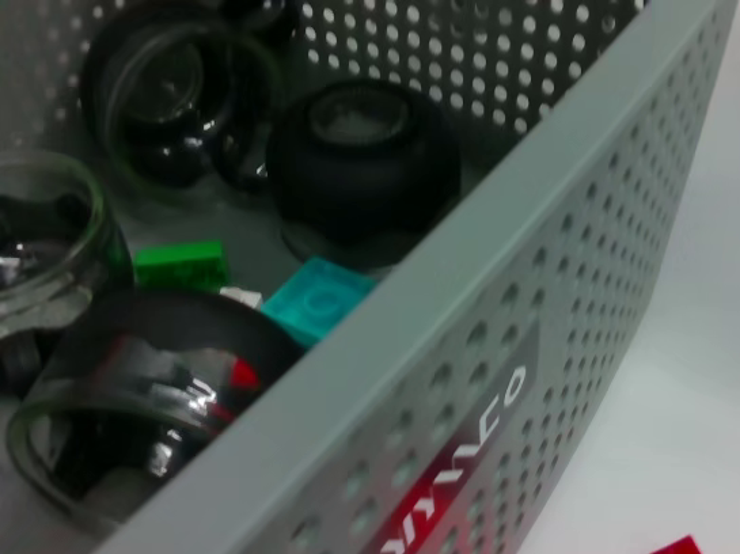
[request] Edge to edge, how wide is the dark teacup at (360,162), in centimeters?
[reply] 7.1 centimetres
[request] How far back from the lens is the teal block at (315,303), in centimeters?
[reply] 29.4 centimetres
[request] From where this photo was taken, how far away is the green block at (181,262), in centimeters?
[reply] 30.6 centimetres
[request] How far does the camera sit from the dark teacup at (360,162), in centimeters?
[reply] 29.1 centimetres
